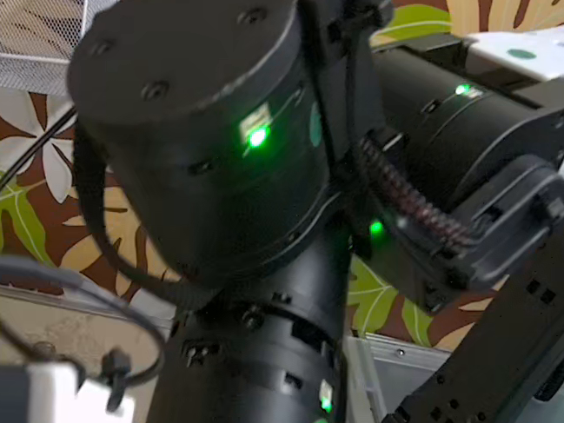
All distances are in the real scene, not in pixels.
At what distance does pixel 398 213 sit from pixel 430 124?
3.6cm

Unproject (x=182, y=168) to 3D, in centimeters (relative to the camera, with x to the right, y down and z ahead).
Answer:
(-2.4, -0.9, 13.3)

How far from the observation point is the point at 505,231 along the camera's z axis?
198mm

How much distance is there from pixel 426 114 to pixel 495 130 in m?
0.023

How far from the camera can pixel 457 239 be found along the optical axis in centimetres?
18.7

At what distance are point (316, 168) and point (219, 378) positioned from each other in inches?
2.33

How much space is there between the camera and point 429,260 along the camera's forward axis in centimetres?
19.1

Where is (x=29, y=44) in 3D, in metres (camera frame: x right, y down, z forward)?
(-0.269, -0.164, 0.594)

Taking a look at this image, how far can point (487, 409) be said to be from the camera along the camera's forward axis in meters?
0.418

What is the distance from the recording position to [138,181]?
0.459 ft

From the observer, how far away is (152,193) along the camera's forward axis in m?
0.141

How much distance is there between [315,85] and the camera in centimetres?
14.6

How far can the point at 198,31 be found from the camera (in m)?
0.141

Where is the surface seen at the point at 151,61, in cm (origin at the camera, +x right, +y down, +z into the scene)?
(-3.2, -3.3, 13.7)

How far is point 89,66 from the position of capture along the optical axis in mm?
142
